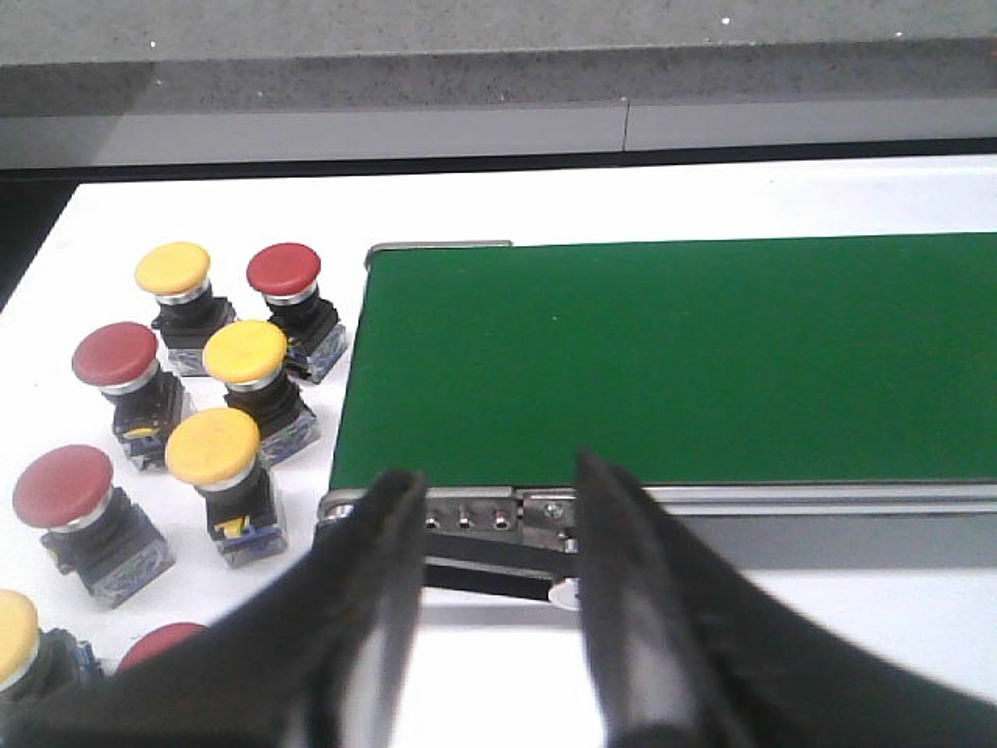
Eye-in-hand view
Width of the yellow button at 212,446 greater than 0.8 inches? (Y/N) Y.
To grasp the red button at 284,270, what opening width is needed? roughly 1.5 inches
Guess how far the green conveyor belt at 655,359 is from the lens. Close to 13.9 inches.
